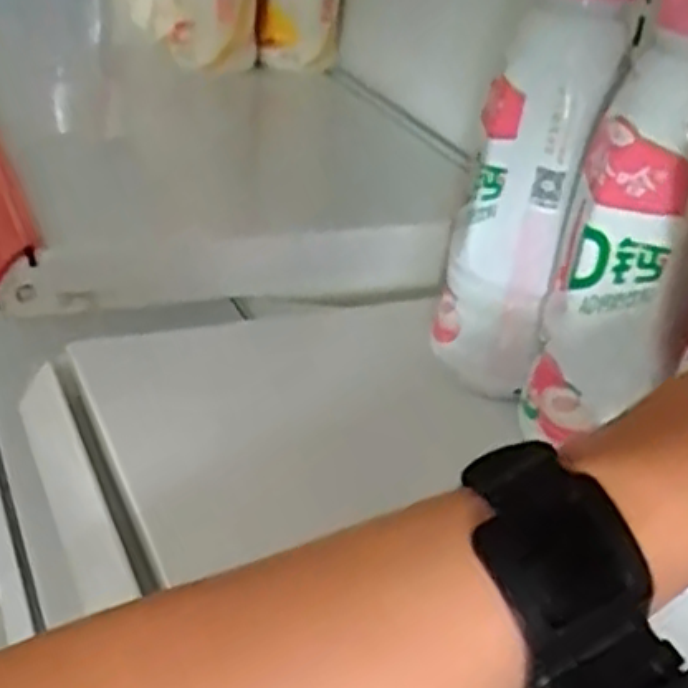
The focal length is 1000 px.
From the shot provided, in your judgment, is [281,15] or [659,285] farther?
[281,15]

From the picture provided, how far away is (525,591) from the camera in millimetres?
235

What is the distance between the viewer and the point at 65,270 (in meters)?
0.47

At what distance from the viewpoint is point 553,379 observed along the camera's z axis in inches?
15.67

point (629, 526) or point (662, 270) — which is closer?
point (629, 526)

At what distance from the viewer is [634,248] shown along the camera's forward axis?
35.6 cm

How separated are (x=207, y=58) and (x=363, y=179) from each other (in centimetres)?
20.3

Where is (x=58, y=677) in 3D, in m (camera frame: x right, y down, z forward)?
(-0.069, 0.081, 0.242)

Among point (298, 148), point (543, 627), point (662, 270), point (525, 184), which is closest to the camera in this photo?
point (543, 627)

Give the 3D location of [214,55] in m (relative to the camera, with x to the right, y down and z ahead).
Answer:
(-0.098, -0.218, 0.748)

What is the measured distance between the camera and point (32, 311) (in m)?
0.48

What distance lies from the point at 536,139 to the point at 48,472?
289mm

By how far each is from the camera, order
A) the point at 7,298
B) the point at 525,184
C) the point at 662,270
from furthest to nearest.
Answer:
the point at 7,298
the point at 525,184
the point at 662,270

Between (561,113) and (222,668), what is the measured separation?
0.25 meters

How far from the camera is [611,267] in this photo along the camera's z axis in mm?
363

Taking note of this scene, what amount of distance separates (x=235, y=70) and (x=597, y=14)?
0.44 meters

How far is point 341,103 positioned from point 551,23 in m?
0.48

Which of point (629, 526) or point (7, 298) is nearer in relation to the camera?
point (629, 526)

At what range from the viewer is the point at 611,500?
0.24 m

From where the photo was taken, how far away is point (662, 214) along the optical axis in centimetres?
34.9

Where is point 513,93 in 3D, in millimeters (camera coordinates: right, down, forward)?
(67, -99, 393)

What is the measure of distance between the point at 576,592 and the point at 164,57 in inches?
24.44

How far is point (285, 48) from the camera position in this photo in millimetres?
779
